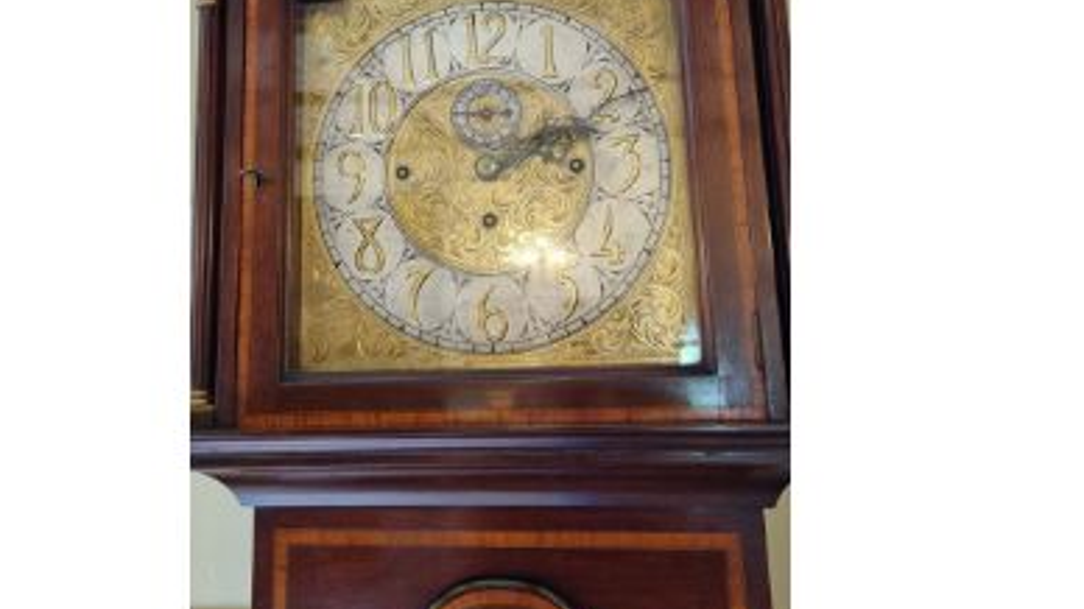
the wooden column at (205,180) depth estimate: 102 centimeters
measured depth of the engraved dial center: 100 centimeters
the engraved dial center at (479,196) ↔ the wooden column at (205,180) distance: 21 centimeters
